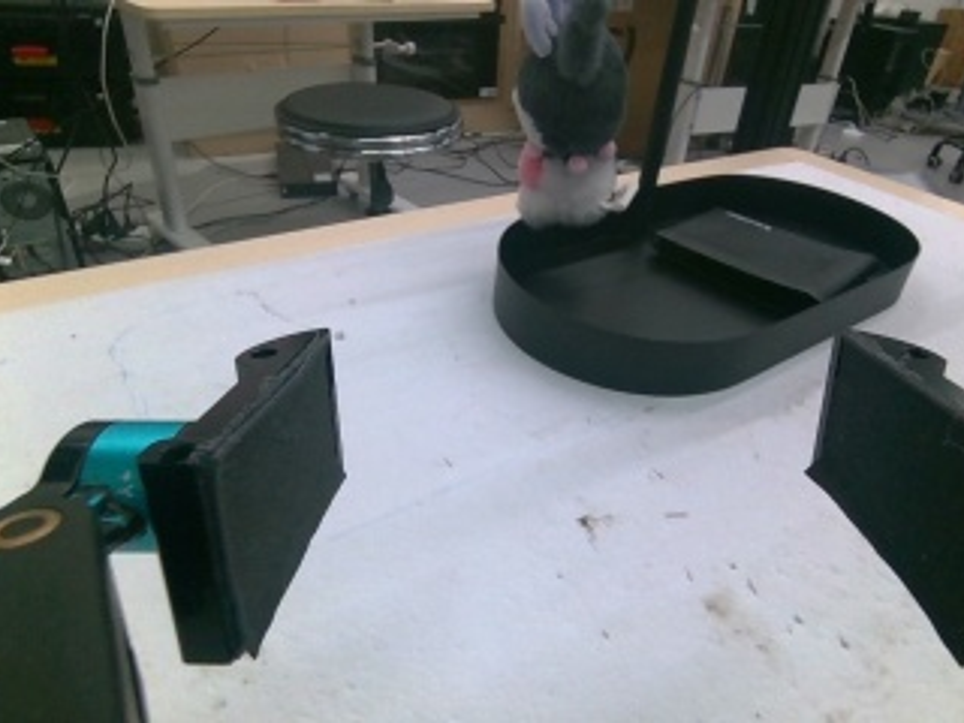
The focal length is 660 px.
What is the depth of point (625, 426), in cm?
28.1
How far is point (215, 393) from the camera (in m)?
0.277
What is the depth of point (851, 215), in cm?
46.0
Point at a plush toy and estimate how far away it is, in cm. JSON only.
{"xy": [570, 82], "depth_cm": 31.3}
